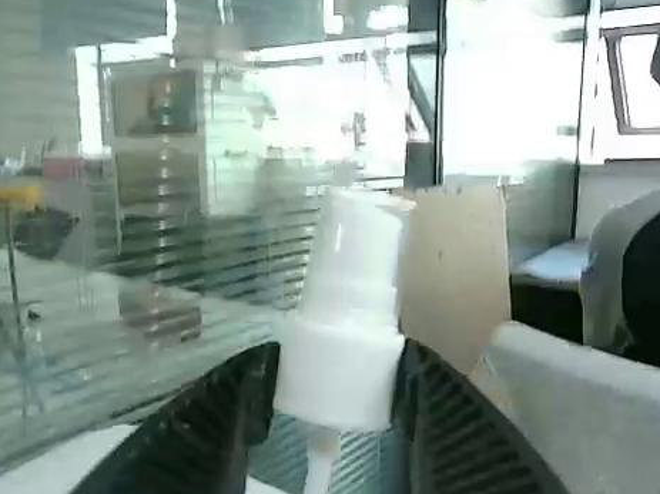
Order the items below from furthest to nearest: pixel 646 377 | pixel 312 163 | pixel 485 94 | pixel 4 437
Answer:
pixel 485 94, pixel 312 163, pixel 4 437, pixel 646 377

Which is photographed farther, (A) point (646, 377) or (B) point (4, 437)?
(B) point (4, 437)

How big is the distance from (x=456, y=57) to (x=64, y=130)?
1.063 meters

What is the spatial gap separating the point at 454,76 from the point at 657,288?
885 mm

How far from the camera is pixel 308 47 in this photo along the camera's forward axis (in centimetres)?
113.1

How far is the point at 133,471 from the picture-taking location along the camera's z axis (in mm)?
91

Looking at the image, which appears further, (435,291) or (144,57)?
(435,291)

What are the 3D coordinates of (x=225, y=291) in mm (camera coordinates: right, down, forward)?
(-163, 70, 1015)

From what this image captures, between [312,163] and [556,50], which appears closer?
[312,163]

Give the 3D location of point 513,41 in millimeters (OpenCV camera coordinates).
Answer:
(522, -582, 1816)

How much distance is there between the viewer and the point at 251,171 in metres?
1.042

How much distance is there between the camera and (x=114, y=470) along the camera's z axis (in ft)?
0.298

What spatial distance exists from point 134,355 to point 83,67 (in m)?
0.381

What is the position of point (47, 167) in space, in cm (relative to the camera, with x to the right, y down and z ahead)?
(-33.3, -9.4, 77.6)

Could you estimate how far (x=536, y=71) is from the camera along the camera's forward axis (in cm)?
196.4

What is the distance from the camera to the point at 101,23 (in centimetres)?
81.2

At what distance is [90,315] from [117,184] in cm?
17.3

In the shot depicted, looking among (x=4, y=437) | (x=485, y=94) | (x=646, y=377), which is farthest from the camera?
(x=485, y=94)

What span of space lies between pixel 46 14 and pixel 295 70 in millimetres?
444

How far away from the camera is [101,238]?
33.19 inches

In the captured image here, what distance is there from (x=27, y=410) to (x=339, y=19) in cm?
83.3

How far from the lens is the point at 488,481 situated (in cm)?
8.8

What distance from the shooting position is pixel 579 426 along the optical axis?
1.603 feet
